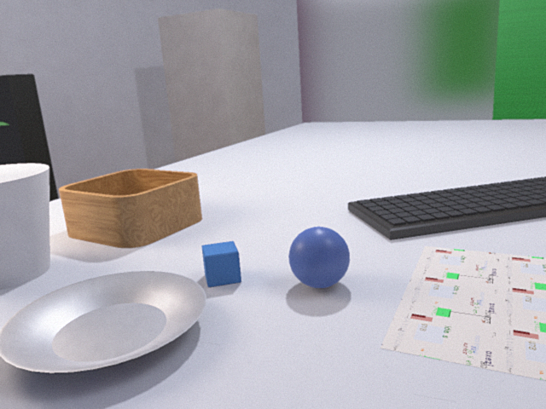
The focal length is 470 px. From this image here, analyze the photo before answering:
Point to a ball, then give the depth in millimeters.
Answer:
(319, 257), 404 millimeters

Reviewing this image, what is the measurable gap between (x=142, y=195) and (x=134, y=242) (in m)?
0.06

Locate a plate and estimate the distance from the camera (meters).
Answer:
[101,321], 0.391 meters

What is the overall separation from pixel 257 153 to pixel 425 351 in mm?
901

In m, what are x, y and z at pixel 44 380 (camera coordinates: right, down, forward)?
(-0.159, 0.123, 0.324)

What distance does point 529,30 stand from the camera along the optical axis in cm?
204.0

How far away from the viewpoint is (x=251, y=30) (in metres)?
2.52

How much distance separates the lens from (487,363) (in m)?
0.31

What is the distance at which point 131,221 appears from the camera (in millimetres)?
563

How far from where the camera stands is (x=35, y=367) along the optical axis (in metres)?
0.31

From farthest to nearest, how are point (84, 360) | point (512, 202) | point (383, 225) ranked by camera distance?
point (512, 202) → point (383, 225) → point (84, 360)

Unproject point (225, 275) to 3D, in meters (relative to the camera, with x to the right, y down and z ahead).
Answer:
(-0.046, 0.069, 0.449)

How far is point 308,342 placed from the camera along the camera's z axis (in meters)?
0.35

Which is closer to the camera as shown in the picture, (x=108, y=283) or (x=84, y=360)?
(x=84, y=360)

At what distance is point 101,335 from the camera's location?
1.214 ft

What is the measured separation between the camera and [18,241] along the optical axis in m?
0.47

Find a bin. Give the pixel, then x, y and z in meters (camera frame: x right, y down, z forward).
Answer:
[132,211], at (-0.169, 0.009, 0.560)

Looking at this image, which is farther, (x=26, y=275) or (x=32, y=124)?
(x=32, y=124)

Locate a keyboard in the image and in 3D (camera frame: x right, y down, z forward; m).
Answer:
(453, 208), at (0.228, 0.005, 0.587)

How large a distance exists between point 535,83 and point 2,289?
7.395ft

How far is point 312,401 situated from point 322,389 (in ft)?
0.04
